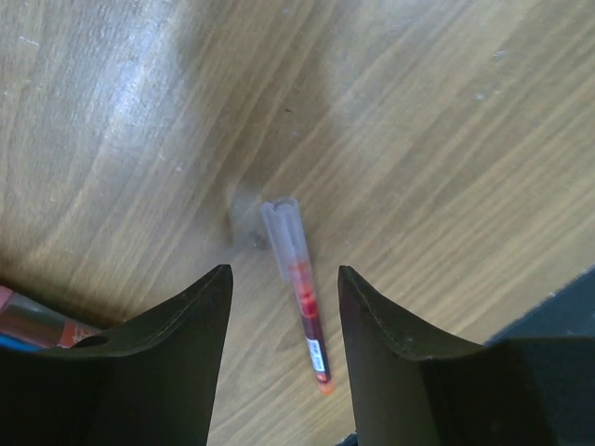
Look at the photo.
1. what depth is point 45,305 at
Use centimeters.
16.8 cm.
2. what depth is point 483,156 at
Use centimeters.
14.8 cm.
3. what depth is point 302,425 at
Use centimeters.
26.2 cm.
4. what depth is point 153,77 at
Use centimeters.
11.7 cm.
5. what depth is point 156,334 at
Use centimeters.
7.9 cm.
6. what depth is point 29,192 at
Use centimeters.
13.5 cm.
